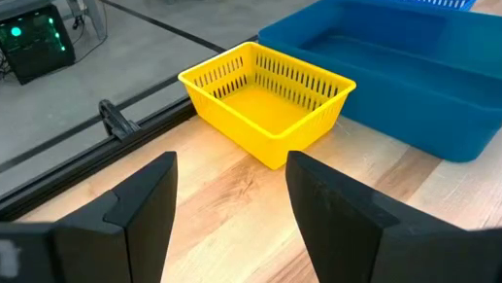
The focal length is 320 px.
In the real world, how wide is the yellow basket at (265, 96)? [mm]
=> 149
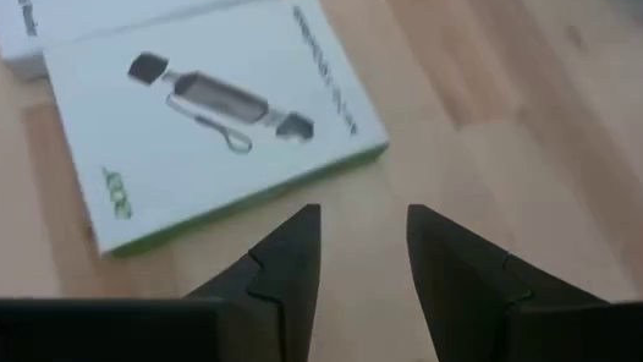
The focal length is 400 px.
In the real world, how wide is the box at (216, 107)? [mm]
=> 115
